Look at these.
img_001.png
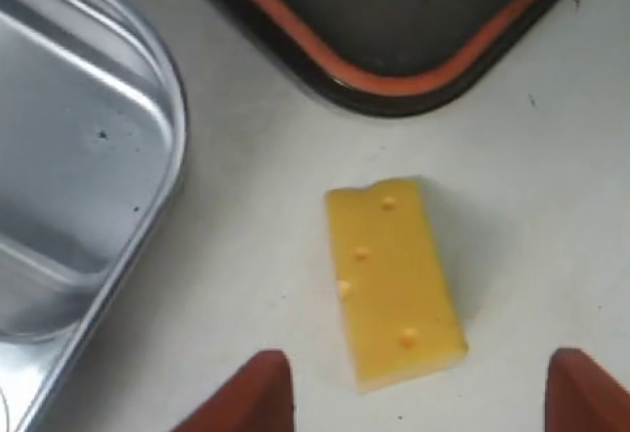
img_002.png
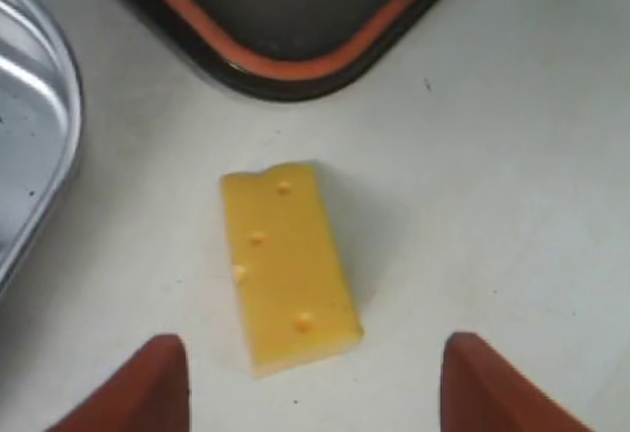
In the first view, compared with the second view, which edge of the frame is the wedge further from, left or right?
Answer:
left
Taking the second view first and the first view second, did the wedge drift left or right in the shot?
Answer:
right
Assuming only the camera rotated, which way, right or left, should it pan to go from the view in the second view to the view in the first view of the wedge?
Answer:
left
